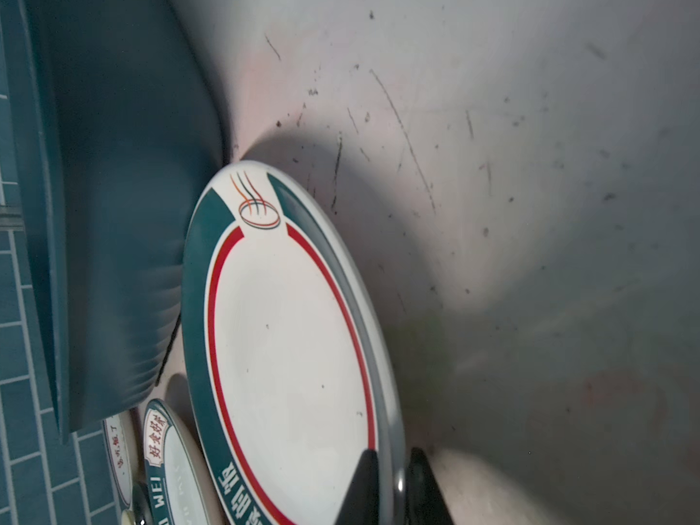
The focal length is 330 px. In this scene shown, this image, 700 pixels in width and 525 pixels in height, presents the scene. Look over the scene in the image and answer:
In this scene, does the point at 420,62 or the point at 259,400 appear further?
the point at 259,400

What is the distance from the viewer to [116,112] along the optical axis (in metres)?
0.15

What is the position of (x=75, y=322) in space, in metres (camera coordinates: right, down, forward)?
(-0.146, 0.031, 0.192)

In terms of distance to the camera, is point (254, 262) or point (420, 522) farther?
point (254, 262)

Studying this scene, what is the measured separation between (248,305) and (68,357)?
124mm

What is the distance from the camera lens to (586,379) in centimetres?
6.9

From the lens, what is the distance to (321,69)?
0.424 ft

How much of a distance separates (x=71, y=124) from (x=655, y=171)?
0.18 m

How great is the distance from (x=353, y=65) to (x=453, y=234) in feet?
0.22

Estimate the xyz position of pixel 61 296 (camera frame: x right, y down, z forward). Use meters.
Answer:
(-0.137, 0.016, 0.173)

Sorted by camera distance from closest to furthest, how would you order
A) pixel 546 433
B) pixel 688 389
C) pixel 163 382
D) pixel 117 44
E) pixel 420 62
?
pixel 688 389 < pixel 546 433 < pixel 420 62 < pixel 117 44 < pixel 163 382

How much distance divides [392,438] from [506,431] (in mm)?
32

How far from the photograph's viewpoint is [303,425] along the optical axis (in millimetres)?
147

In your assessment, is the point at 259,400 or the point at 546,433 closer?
the point at 546,433

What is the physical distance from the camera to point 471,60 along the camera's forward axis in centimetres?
8.5

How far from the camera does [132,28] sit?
6.55 inches

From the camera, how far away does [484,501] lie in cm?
8.9

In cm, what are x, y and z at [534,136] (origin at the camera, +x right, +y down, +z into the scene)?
(4.4, -2.8, 7.4)

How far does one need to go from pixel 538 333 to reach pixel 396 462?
0.154 ft

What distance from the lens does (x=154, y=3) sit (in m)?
0.20

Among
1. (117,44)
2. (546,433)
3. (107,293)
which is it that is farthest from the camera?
(107,293)

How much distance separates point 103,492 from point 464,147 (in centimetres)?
86.3

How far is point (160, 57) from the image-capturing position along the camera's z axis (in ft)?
0.56
